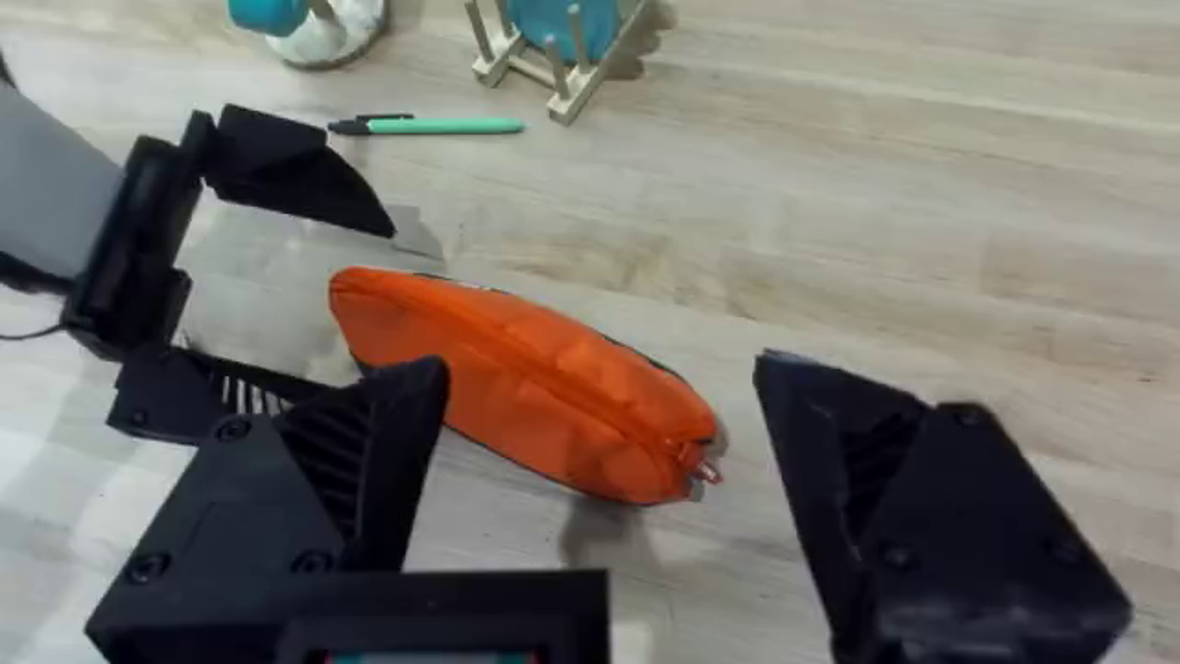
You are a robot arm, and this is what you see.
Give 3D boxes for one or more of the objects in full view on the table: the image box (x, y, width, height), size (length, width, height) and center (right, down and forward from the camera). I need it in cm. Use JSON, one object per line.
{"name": "orange pencil case", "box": [330, 267, 389, 237], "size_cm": [21.5, 7.5, 9.6], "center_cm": [-3.6, 3.0, 37.5]}

